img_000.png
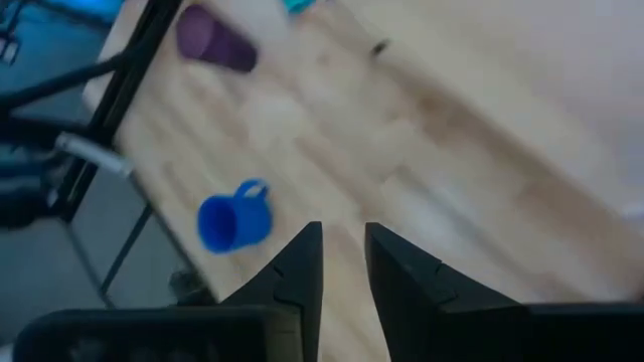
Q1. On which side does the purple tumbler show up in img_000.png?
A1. left

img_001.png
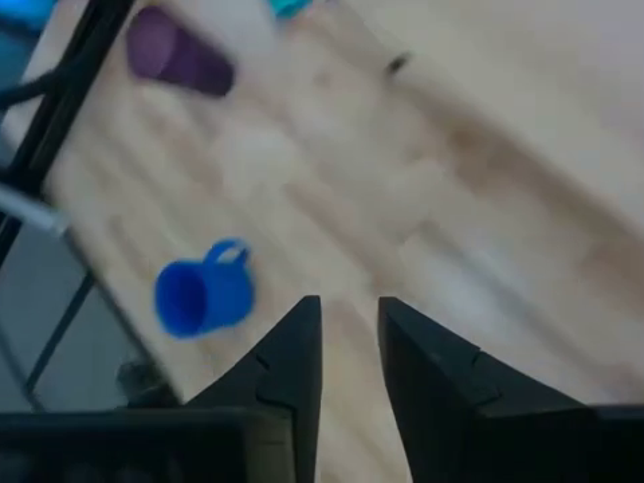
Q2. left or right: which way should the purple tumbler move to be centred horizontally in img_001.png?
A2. right

